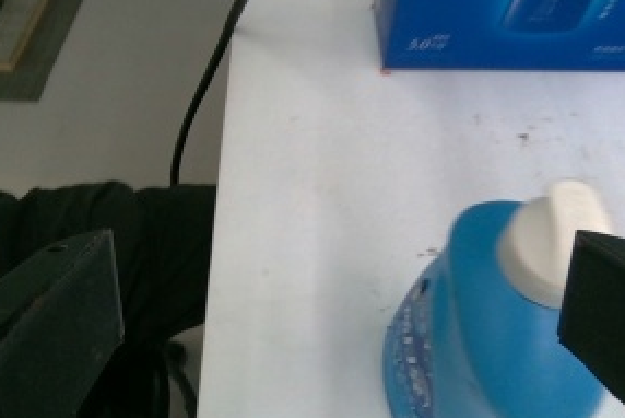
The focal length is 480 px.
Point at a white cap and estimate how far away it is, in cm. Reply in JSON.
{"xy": [538, 237], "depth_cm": 13.9}
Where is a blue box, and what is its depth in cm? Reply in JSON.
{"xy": [497, 14], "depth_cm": 39.2}
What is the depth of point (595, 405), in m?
0.154
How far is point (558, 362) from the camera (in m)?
0.147
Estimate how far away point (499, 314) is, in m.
0.152
